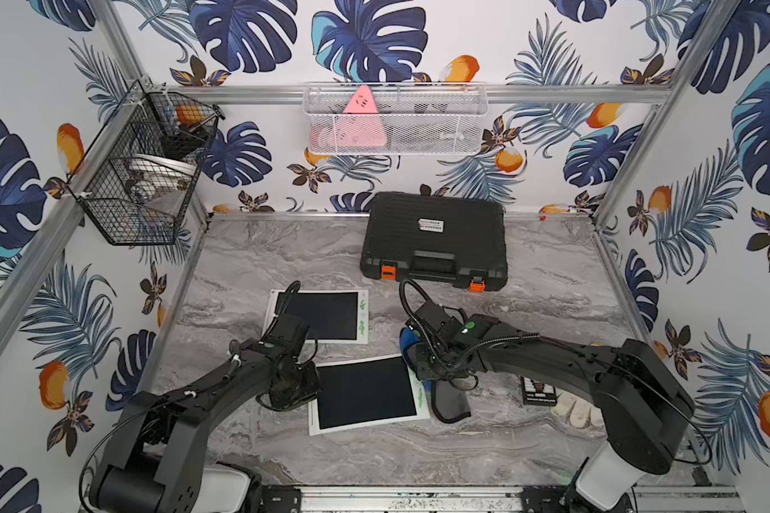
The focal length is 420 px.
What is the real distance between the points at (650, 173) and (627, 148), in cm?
9.1
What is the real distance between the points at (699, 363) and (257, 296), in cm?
101.9
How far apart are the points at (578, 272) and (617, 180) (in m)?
0.281
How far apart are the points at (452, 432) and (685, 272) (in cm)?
62.4
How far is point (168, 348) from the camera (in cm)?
100.2
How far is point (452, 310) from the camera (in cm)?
82.4
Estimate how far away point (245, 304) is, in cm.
105.8
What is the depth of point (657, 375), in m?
0.488
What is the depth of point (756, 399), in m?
0.740
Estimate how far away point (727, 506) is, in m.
0.772
